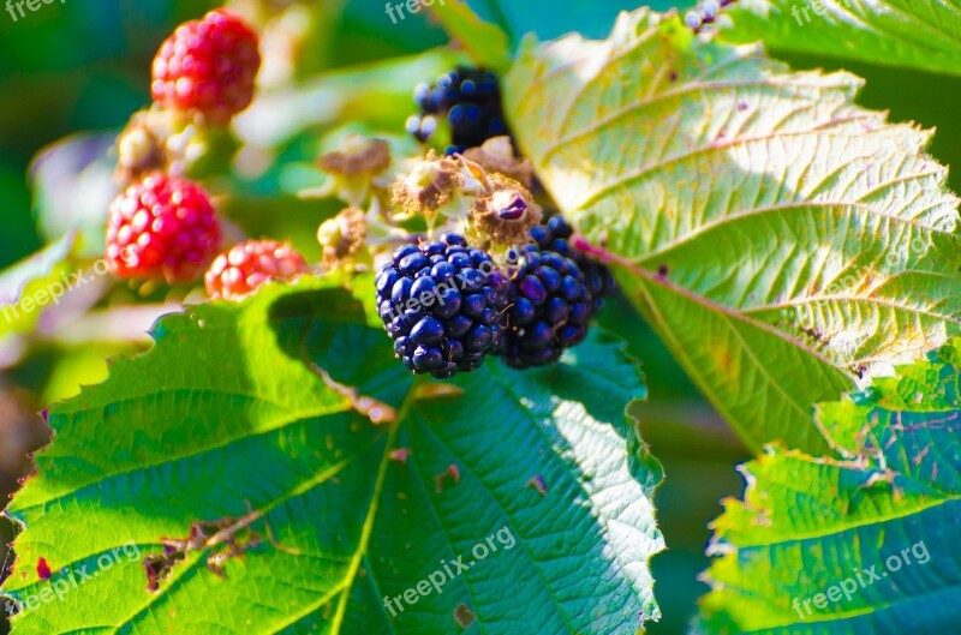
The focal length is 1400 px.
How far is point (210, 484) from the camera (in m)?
0.21
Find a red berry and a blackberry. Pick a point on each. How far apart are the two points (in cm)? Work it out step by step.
Red berry: pixel (162, 229), depth ~ 23.6 cm
Blackberry: pixel (442, 305), depth ~ 19.1 cm
Gap across the image ~ 5.0 cm
Depth gap = 23.6 - 19.1 = 4.5 cm
Distance = sqrt(gap across the image**2 + depth gap**2) = sqrt(5.0**2 + 4.5**2) = 6.7 cm
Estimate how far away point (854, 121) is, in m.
0.21
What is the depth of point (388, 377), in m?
0.23
